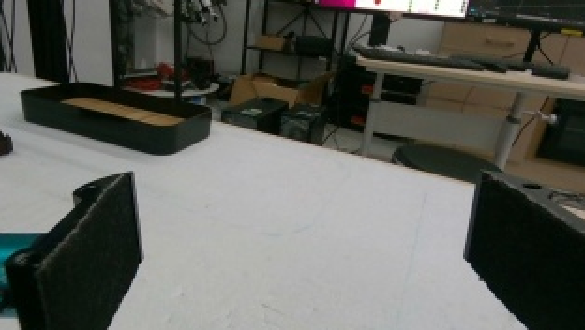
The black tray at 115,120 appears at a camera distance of 1.3 feet.
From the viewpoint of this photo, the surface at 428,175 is 1.4 feet away.
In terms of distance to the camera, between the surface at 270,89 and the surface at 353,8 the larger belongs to the surface at 270,89.
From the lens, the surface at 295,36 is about 9.7 feet away.
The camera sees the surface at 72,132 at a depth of 1.3 feet.
